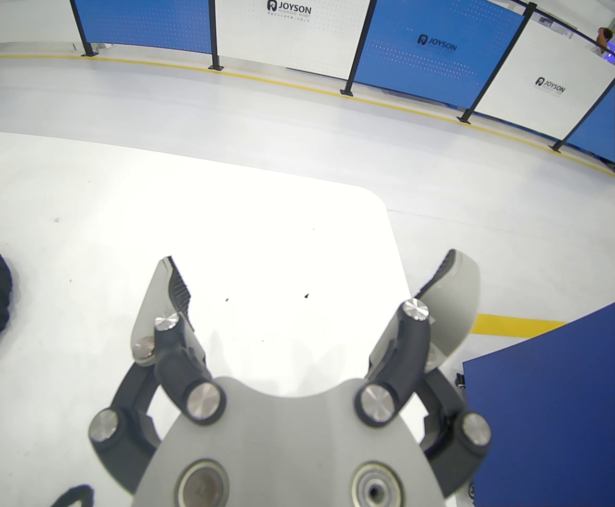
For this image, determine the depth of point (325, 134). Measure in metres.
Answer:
From where the picture was taken, point (325, 134) is about 1.780 m away.
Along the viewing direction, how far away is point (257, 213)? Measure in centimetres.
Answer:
The z-distance from the camera to point (257, 213) is 34.7 cm.
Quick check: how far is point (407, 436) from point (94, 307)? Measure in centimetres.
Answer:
Measured in 3D, the distance from point (407, 436) to point (94, 307) is 29.6 cm.
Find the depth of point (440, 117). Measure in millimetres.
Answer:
Seen from the camera, point (440, 117) lies at a depth of 2463 mm.
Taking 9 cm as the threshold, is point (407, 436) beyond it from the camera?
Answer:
no
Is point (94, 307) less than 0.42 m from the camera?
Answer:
yes
